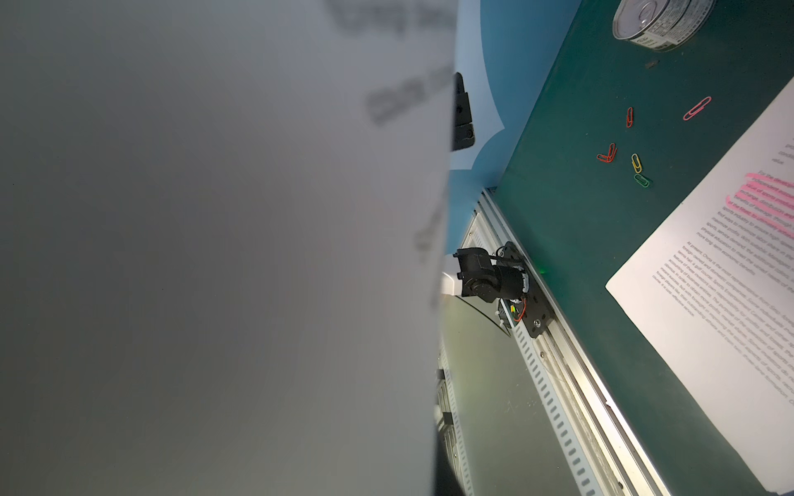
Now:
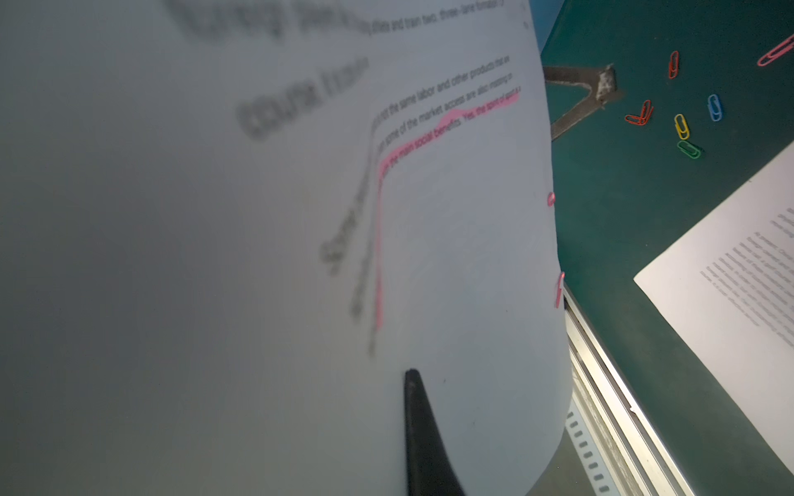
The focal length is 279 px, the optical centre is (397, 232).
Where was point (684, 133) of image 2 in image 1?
[638, 168]
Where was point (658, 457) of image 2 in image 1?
[628, 442]
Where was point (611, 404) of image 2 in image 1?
[590, 400]
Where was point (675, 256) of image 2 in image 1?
[635, 264]
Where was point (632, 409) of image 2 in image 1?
[607, 403]
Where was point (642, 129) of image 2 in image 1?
[609, 165]
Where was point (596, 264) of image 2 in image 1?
[576, 277]
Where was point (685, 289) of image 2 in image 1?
[642, 291]
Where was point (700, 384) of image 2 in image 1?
[656, 370]
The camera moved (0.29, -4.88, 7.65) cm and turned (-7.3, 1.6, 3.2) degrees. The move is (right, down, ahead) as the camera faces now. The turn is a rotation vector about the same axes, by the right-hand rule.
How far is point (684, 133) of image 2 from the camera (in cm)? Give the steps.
Match in image 1: (638, 168)
Lens distortion: small
Corrected for the turn = (638, 168) rotated by (7.3, -1.6, -3.2) degrees = (629, 118)
Disparity in x = 629 - 684 = -55 px
Pixels from centre = 629 - 397 = 232 px
Depth = (focal length * move right - pixels from centre * move ahead) / disparity = (279 * 0.29 - 232 * 7.65) / (-55) = (80.91 - 1774.8) / (-55) = -1693.89 / (-55) = 30.8 cm
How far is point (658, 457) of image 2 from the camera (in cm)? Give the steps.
Match in image 1: (628, 442)
Lens distortion: small, but non-square pixels can throw off triangulation
Estimated depth: about 30.5 cm
